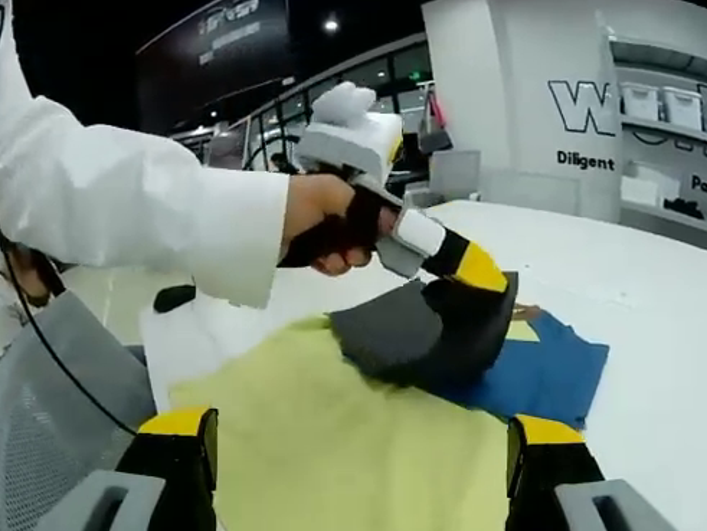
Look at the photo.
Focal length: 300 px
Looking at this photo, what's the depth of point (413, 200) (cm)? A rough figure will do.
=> Approximately 236cm
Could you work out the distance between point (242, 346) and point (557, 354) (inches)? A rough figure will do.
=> Approximately 16in
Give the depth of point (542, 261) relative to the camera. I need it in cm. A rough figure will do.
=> Approximately 53cm
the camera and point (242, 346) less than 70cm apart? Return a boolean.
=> True
